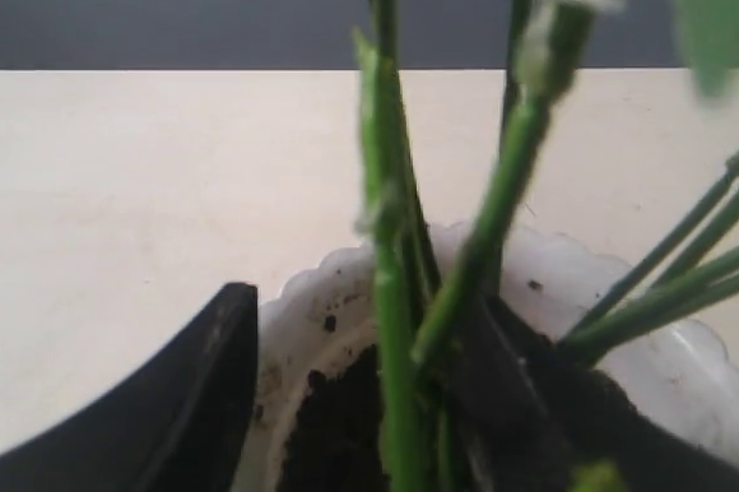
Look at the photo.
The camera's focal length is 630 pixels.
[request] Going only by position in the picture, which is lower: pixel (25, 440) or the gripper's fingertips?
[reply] pixel (25, 440)
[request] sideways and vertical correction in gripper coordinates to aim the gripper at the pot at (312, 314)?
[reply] 1.3 cm left / 3.5 cm down
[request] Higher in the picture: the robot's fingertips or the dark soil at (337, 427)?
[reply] the robot's fingertips
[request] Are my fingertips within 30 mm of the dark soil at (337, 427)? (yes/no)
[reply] no
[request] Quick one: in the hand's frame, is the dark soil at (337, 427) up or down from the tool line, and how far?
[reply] 5.9 cm down
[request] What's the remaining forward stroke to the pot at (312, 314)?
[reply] approx. 5.6 cm
